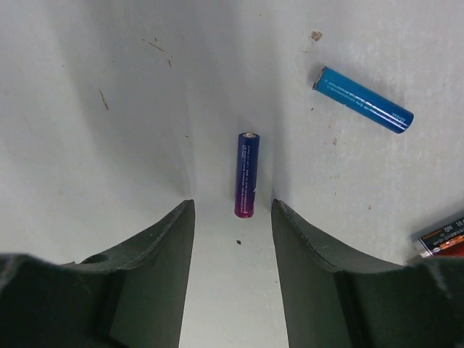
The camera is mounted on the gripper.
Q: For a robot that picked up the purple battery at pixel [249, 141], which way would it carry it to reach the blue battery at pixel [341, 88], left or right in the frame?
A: right
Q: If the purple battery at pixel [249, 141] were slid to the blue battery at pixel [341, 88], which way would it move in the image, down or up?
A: up
